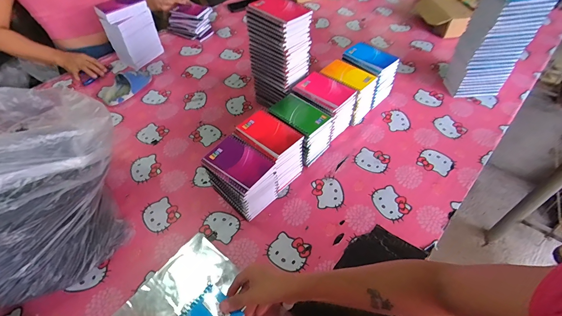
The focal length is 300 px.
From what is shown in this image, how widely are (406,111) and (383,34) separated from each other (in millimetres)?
498

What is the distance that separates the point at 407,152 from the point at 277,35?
17.80 inches

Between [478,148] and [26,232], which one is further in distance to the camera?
[478,148]

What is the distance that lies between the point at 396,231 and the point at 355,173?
173 millimetres

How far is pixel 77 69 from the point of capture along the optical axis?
100.2 centimetres

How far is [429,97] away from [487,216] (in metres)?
1.245

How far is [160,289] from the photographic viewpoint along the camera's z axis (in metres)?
0.568

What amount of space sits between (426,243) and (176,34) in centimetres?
115.0

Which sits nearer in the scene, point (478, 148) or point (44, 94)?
point (44, 94)

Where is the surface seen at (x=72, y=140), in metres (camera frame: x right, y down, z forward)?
(-0.388, -0.032, 0.554)

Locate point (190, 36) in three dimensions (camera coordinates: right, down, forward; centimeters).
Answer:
(-35.9, -48.1, 117.5)

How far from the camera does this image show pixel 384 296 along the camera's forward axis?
43.6 centimetres

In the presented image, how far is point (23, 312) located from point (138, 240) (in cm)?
22.7

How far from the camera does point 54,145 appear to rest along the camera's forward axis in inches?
20.96

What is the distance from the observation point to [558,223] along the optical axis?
1.781 m

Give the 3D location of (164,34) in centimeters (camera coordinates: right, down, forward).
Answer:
(-47.0, -49.8, 119.9)

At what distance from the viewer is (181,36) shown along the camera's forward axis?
1.192 m

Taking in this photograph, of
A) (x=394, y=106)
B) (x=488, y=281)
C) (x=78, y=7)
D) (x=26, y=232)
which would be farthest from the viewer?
(x=78, y=7)

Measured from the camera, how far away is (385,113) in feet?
2.927

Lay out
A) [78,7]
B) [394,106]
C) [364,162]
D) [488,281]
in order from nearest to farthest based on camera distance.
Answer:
[488,281] < [364,162] < [394,106] < [78,7]

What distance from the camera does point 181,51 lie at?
1141 mm

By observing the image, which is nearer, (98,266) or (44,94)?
(98,266)

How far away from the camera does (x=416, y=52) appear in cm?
116.7
